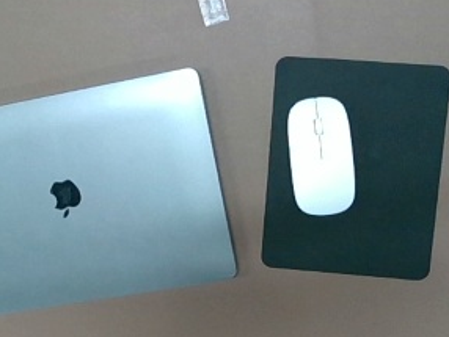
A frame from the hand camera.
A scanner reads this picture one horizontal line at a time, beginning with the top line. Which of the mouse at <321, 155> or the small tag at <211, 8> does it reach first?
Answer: the small tag
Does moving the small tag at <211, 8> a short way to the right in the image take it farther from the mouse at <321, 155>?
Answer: no
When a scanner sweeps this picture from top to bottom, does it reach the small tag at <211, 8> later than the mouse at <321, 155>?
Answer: no
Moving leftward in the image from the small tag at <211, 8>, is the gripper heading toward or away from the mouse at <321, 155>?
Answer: away from
